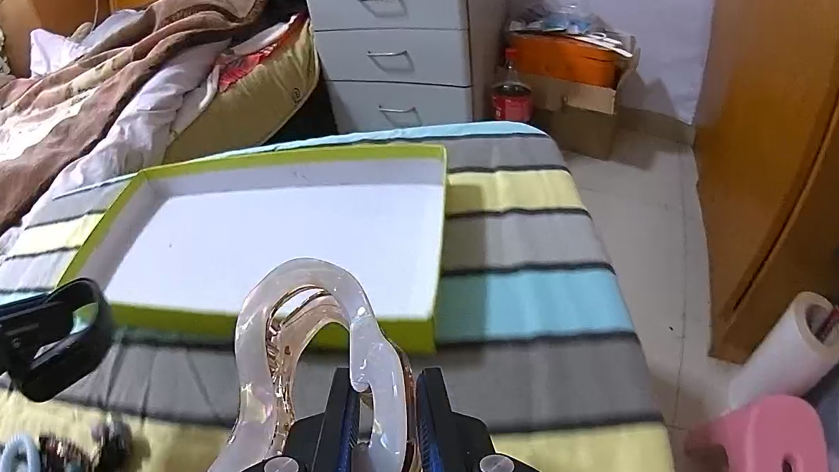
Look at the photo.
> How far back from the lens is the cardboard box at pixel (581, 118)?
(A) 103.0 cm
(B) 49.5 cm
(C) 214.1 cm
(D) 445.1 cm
A
